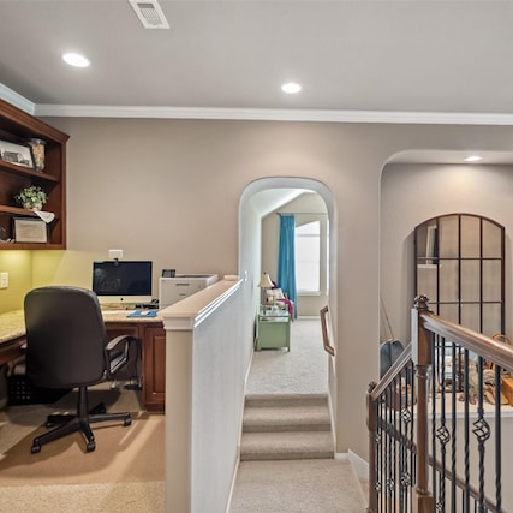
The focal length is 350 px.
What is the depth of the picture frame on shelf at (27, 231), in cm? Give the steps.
Opposite edges: (12, 230), (47, 230)
Real size ≈ 29.3 cm
Apparent size = 47 - 12 = 35 px
Depth = focal length × real size / apparent size = 350 × 29.3 / 35 = 293.0 cm
